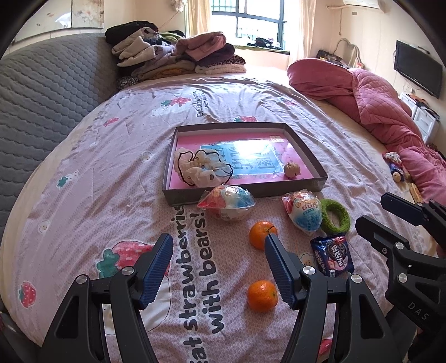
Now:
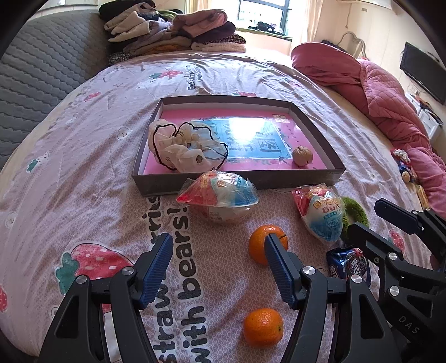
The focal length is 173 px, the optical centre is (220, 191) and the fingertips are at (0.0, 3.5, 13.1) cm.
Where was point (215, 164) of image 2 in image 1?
[223, 180]
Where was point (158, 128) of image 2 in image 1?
[180, 155]
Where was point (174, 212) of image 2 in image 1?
[195, 216]
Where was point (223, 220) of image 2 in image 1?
[230, 219]
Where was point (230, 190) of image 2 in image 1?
[234, 197]
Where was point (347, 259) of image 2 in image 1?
[327, 245]
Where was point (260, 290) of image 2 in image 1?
[259, 269]
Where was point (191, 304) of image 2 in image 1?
[209, 279]
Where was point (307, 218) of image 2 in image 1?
[292, 215]
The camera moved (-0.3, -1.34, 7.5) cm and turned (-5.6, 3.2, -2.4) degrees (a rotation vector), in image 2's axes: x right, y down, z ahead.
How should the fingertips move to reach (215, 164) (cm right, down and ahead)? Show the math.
Same point in image 1: (223, 180)
Lens distortion: small
Without the rotation = (223, 180) rotated by (5.6, -3.2, 2.4) degrees = (214, 163)
Parallax in x = 214 - 215 = -1 px, too small to triangulate
Depth ≈ 22.0 cm
Right of the camera = (x - centre x) · depth / focal length = (215 - 220) · 22.0 / 173 = -0.6 cm
Down from the camera = (y - centre y) · depth / focal length = (164 - 191) · 22.0 / 173 = -3.4 cm
From the fingertips = (right, down, depth) - fingertips = (-0.6, -3.4, 22.0) - (0.0, 3.5, 13.1) = (-0.6, -6.9, 8.9) cm
Between the fingers? no
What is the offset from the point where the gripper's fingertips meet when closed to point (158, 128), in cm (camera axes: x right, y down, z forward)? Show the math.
Same point in image 1: (180, 155)
Lens distortion: too large to triangulate
Depth ≈ 17.9 cm
Right of the camera ≈ -7.1 cm
Down from the camera ≈ -7.3 cm
From the fingertips = (right, down, depth) - fingertips = (-7.1, -7.3, 17.9) - (0.0, 3.5, 13.1) = (-7.1, -10.8, 4.8) cm
Between the fingers? no
